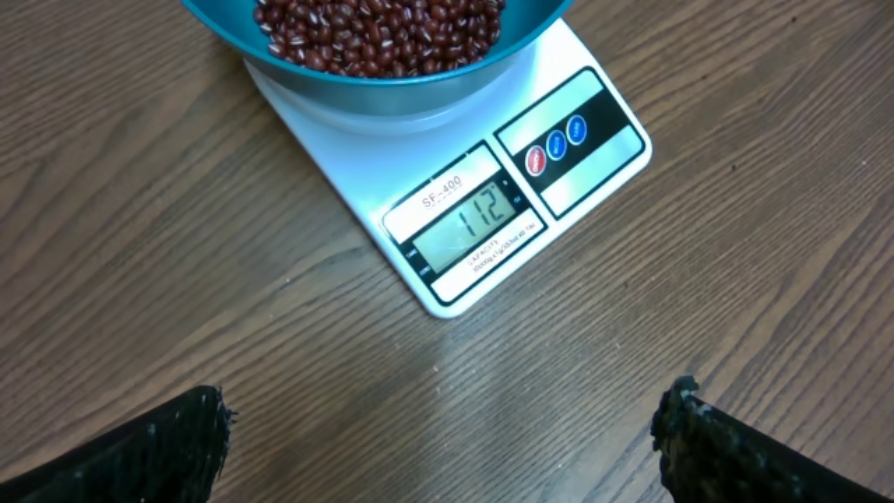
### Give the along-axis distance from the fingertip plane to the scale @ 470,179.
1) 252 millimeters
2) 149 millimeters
2

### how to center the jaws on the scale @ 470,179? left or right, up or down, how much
11 millimeters to the right, 5 millimeters up

